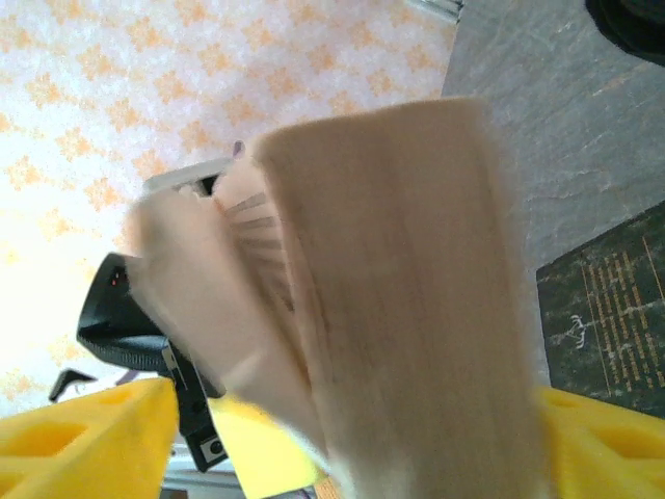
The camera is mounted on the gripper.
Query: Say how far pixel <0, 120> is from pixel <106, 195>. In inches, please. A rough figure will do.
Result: 8
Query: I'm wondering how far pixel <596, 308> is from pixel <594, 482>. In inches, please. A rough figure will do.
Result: 12
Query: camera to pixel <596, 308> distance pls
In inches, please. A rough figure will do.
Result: 12
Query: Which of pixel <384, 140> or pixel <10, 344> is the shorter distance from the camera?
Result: pixel <384, 140>
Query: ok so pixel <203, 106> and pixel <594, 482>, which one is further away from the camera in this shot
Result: pixel <203, 106>
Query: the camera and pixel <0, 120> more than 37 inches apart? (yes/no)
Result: No
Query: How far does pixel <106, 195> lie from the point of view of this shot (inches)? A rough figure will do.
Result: 28
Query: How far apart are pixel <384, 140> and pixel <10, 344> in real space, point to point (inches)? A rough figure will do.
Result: 34
